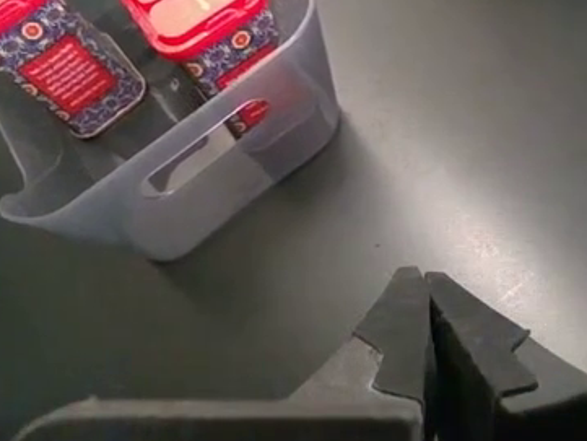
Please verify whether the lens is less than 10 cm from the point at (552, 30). nope
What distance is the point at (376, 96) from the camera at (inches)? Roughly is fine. 11 in
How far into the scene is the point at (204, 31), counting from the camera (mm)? 204 mm
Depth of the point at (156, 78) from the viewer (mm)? 322 mm
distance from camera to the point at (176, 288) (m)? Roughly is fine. 0.27 m
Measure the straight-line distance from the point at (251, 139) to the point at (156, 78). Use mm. 121 mm
